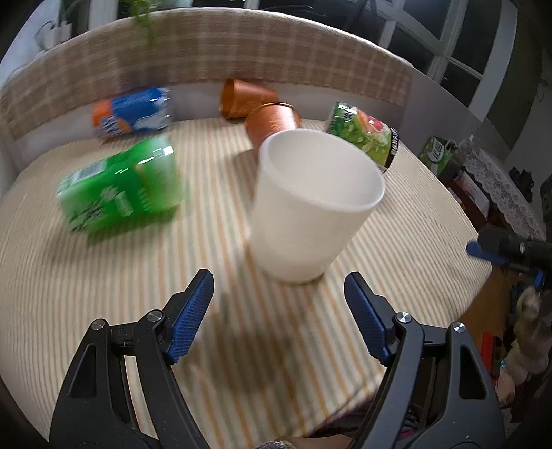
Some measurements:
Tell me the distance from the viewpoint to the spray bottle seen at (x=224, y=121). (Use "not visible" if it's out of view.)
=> not visible
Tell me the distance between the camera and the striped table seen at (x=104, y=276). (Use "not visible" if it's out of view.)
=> approx. 130 millimetres
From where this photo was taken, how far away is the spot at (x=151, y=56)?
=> approx. 207 millimetres
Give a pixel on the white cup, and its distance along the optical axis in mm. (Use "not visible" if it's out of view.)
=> (x=311, y=207), 97 millimetres
